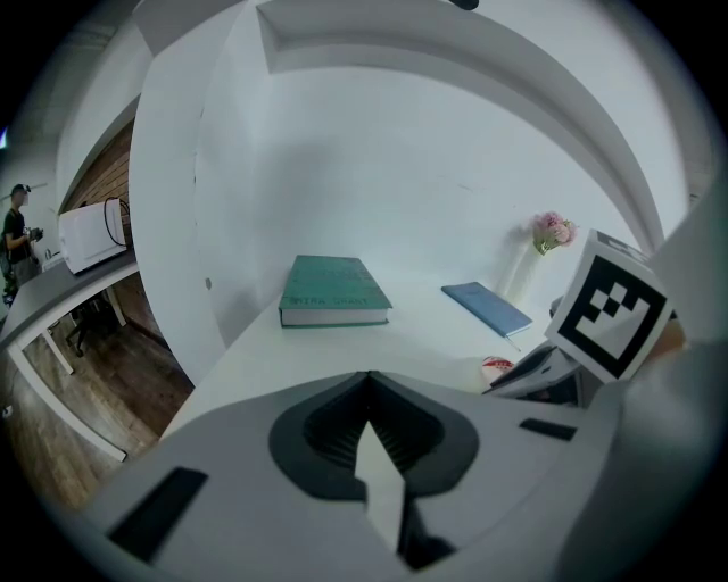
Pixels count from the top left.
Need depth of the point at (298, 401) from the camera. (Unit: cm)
Depth: 6.7 centimetres.
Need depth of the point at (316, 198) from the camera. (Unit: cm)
Depth: 37.8 centimetres.
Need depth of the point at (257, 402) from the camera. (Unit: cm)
Depth: 6.1 centimetres.
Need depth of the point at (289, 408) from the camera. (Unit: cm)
Depth: 6.0 centimetres.
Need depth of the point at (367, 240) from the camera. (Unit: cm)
Depth: 42.0 centimetres.
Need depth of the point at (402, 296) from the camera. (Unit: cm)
Depth: 37.1 centimetres.
